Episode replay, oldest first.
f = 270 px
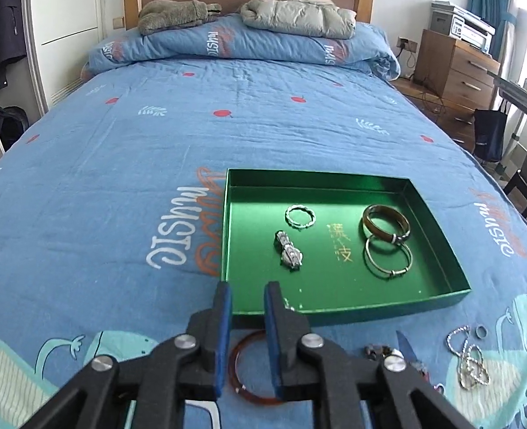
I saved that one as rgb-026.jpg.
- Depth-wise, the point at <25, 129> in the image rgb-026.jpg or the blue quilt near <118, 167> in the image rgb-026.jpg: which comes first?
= blue quilt near <118, 167> in the image rgb-026.jpg
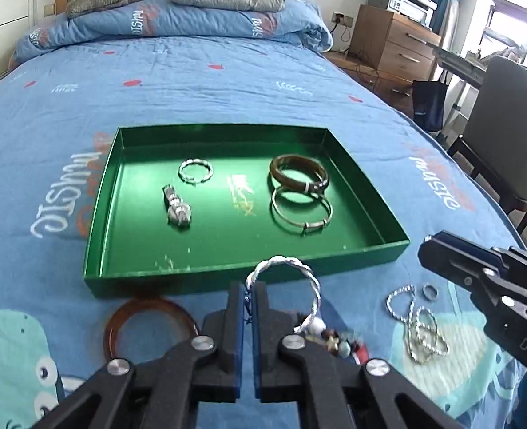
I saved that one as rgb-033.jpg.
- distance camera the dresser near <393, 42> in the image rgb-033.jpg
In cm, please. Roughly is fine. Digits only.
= 133
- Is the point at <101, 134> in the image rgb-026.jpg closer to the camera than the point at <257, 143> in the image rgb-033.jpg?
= no
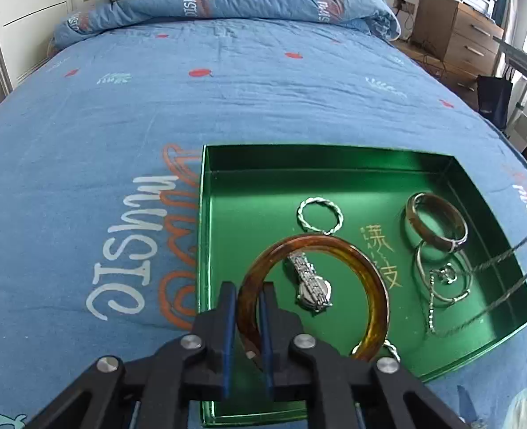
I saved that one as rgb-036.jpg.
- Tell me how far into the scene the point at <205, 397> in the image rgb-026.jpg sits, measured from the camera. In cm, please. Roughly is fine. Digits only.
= 6
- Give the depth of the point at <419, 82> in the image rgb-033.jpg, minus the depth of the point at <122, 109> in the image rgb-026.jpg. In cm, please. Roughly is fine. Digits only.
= 80
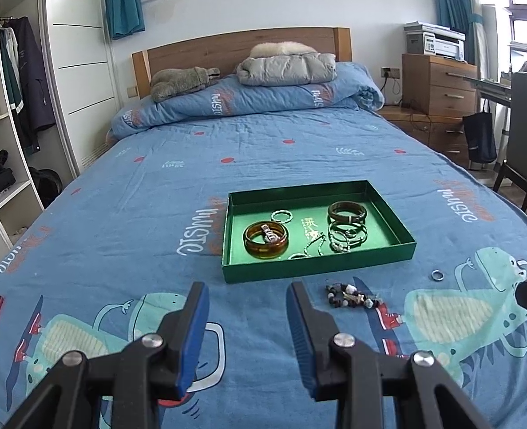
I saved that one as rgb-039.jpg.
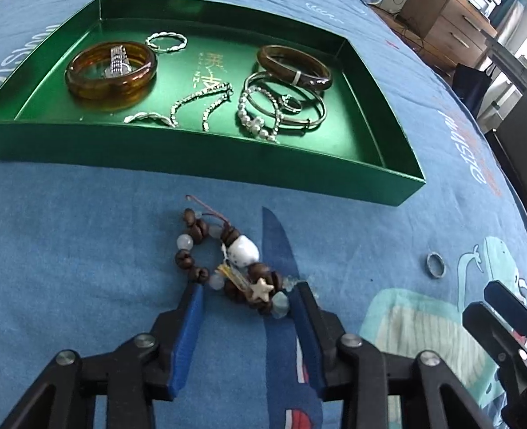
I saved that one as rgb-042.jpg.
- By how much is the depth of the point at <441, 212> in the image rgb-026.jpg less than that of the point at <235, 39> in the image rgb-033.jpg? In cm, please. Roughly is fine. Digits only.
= 63
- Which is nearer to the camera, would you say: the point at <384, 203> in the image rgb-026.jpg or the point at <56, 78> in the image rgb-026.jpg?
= point at <384, 203> in the image rgb-026.jpg
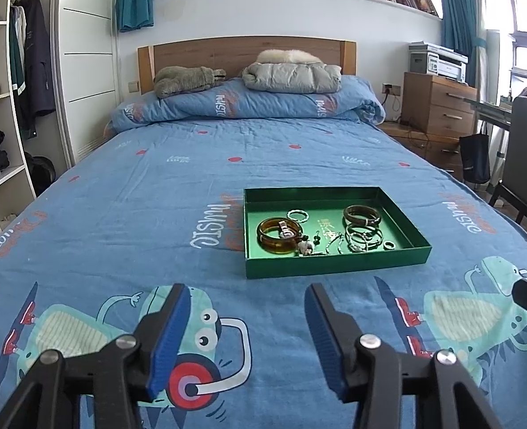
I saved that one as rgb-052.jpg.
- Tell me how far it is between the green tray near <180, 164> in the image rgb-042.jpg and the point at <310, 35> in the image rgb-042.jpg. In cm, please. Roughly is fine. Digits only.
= 24
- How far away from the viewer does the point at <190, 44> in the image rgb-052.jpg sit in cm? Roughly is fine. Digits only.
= 159
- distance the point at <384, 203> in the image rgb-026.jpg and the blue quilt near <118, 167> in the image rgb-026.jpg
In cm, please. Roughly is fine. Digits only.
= 46
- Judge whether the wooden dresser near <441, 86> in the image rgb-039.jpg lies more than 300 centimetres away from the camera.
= no
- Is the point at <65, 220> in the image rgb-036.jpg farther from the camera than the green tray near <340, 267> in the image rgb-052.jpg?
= no
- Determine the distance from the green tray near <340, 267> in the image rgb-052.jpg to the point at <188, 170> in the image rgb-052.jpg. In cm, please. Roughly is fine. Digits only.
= 52
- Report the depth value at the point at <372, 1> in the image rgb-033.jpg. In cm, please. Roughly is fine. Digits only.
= 135
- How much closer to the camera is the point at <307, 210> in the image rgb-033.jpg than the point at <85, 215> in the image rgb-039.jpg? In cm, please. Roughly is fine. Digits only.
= 32
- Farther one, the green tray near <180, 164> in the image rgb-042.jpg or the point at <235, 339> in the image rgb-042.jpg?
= green tray near <180, 164> in the image rgb-042.jpg
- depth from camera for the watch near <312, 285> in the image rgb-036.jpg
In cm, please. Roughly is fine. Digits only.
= 18
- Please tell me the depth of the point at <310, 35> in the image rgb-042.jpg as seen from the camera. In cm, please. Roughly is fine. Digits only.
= 27
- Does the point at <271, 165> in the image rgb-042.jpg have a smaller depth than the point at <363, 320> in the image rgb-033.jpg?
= yes
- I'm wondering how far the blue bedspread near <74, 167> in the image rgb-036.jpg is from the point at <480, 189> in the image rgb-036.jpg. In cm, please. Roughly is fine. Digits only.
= 54
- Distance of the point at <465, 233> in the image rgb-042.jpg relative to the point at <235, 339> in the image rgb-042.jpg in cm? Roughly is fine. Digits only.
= 23
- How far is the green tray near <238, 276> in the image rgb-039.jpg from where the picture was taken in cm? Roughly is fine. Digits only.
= 38
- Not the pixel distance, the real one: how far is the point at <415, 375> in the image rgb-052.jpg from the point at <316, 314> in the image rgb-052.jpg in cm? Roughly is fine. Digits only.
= 5
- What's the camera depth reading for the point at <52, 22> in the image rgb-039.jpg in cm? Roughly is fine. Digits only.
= 90
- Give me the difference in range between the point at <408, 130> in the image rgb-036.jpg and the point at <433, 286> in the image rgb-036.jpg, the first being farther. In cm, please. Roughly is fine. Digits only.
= 18
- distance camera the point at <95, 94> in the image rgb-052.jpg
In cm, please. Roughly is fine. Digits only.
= 143
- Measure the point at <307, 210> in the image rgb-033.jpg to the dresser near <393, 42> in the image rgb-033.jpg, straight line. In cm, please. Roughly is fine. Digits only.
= 168
